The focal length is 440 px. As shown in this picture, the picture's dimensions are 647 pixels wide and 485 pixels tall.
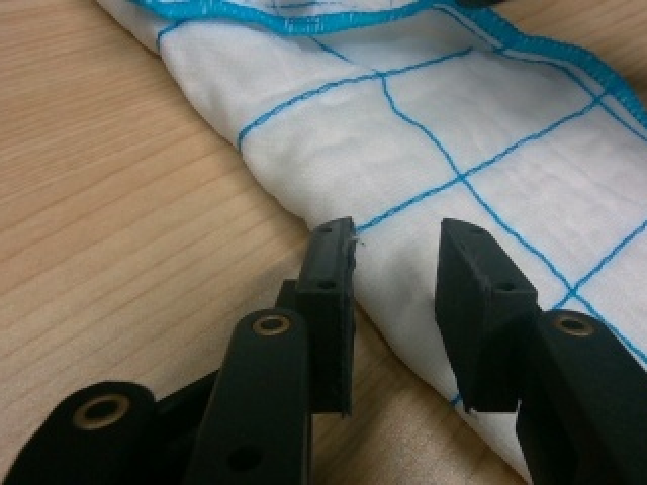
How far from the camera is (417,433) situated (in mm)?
101

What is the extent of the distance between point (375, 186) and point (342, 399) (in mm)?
64

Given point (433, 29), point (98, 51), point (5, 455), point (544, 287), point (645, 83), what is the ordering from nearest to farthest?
point (5, 455)
point (544, 287)
point (98, 51)
point (433, 29)
point (645, 83)

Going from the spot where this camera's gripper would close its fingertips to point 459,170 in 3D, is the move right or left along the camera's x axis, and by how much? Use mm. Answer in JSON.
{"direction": "right", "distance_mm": 25}

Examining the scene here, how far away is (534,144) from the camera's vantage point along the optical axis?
155mm

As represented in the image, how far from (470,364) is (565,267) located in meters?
0.073

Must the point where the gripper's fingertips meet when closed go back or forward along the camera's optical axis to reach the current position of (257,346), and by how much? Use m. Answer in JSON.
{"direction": "back", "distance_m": 0.049}

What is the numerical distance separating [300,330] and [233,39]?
0.109 meters

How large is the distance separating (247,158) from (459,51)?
102 millimetres

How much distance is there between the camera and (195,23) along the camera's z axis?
0.459 ft

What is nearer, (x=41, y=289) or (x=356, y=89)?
(x=41, y=289)

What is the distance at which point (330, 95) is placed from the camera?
0.136 meters

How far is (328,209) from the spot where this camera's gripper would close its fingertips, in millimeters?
24

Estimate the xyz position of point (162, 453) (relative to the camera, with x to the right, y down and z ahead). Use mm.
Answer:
(-21, 28, 60)

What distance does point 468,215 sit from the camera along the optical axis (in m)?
0.129

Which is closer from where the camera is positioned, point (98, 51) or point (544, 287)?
point (544, 287)

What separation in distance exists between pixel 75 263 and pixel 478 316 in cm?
9.6

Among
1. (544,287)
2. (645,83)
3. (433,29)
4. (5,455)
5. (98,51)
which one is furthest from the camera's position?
(645,83)

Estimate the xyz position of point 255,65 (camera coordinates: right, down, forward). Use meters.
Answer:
(-0.021, -0.054, 0.137)

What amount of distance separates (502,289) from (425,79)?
0.109 meters

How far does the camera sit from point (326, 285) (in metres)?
0.073

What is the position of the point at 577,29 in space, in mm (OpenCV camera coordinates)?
(129, -108, 213)

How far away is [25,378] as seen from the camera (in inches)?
3.83

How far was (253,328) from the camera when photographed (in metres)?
0.068

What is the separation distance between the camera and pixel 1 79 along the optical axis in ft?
0.462

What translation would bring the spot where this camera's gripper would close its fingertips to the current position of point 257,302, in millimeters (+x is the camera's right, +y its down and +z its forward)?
(-35, 8, 1)

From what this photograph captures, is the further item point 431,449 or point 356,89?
point 356,89
